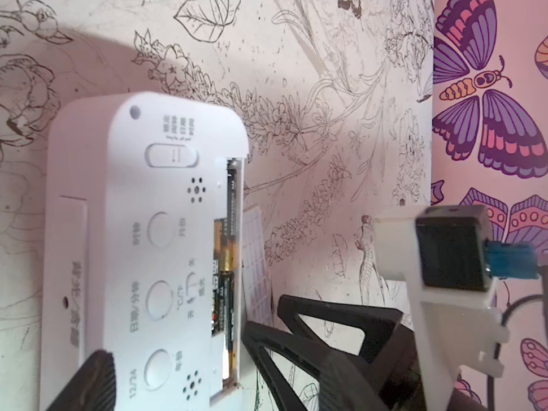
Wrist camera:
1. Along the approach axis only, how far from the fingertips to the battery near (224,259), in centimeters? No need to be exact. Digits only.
6
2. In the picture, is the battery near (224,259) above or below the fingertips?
Above.
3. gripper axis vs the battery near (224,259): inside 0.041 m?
Yes.
